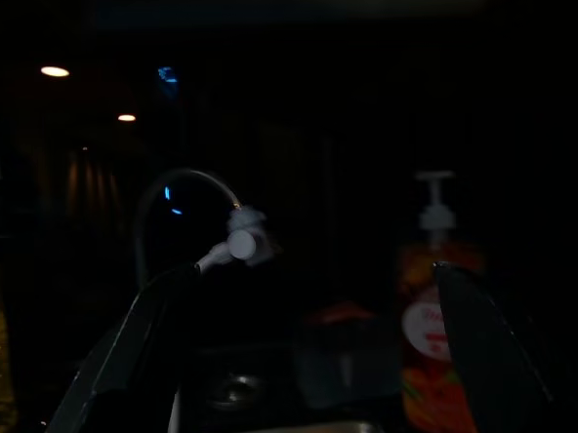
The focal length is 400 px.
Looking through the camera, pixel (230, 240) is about 15.1 inches away.
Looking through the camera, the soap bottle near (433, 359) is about 14.8 inches away.
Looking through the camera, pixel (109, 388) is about 2.5 inches away.
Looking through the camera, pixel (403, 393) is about 15.8 inches away.
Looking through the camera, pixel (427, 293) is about 14.8 inches away.
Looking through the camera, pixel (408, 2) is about 20.4 inches away.
